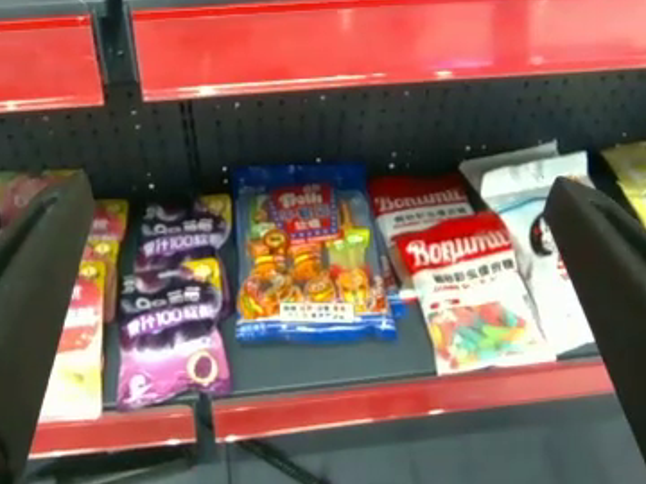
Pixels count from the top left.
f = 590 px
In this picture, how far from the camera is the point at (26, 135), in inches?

The depth is 24.9 in.

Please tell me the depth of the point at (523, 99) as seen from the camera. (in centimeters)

Maybe 72.0 cm.

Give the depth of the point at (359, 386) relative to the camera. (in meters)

Depth: 0.581 m.

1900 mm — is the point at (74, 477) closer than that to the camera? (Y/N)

Y

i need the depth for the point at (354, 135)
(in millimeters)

About 711 mm from the camera.

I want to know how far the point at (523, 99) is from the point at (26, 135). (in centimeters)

roughly 57.6 cm

